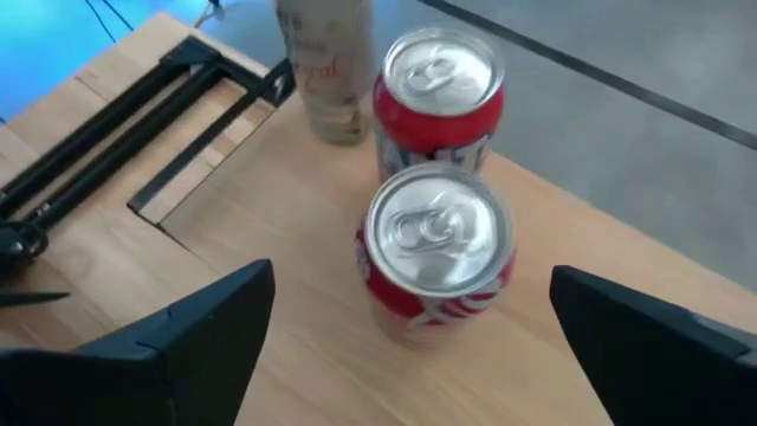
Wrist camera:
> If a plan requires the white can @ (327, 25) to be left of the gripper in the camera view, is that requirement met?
yes
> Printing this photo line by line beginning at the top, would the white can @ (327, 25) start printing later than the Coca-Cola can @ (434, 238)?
no
